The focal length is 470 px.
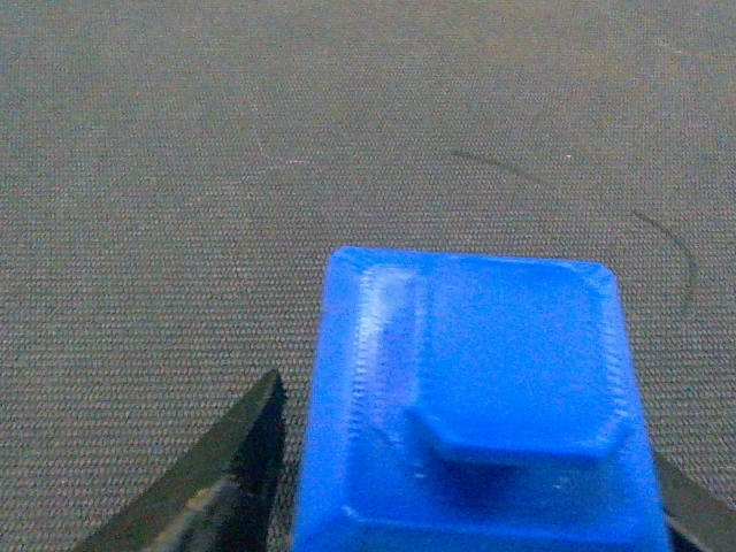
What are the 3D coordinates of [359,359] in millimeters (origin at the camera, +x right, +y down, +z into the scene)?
(-3, 10, 63)

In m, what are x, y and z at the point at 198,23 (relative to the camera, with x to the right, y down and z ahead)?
(-0.080, -0.118, 0.206)

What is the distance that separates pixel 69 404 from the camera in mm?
118

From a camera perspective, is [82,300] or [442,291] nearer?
[442,291]

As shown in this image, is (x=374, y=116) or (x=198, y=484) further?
(x=374, y=116)

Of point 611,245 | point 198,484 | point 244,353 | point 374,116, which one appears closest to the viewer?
point 198,484

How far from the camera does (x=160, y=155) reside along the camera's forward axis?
0.538 ft

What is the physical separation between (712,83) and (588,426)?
212 millimetres

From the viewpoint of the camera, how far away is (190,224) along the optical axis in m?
0.15

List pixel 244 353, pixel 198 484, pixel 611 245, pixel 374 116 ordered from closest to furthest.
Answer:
pixel 198 484 < pixel 244 353 < pixel 611 245 < pixel 374 116

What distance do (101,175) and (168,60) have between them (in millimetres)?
66

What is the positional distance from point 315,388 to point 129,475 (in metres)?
0.07

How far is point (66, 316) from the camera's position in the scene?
0.427 ft

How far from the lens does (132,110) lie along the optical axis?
17.6 cm

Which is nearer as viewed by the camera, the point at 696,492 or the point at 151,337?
the point at 696,492

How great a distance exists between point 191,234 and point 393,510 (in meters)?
0.12

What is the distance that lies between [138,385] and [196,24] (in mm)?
167

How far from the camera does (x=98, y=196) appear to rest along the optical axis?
0.15 meters

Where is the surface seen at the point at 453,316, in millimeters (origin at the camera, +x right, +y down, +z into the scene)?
(10, 4, 61)

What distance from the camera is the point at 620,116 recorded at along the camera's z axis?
0.18 meters

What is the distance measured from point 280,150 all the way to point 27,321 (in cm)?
9.4

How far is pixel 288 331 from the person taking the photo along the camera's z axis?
5.06 inches

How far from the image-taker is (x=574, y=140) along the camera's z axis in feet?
0.57
